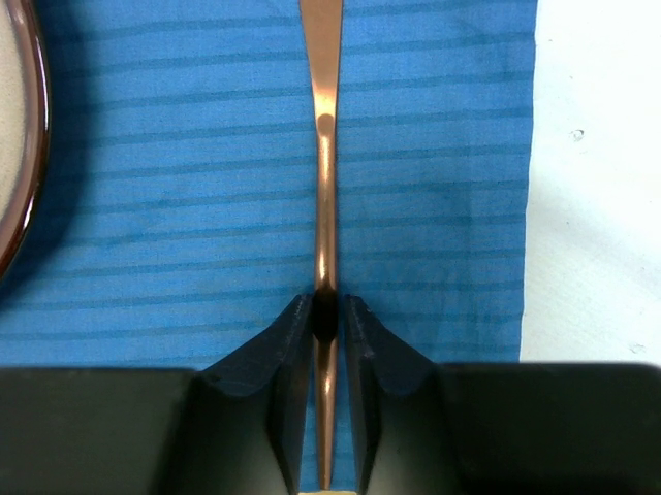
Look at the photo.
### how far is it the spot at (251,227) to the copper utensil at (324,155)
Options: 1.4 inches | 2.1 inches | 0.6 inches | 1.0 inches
1.4 inches

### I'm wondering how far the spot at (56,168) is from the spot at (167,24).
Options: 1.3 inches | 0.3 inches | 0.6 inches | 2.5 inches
2.5 inches

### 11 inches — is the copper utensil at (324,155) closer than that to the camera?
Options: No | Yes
Yes

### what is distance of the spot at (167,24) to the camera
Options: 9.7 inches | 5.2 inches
5.2 inches

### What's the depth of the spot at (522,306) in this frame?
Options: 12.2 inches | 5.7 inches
5.7 inches

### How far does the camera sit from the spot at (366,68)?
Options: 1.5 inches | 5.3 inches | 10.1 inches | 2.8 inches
5.3 inches

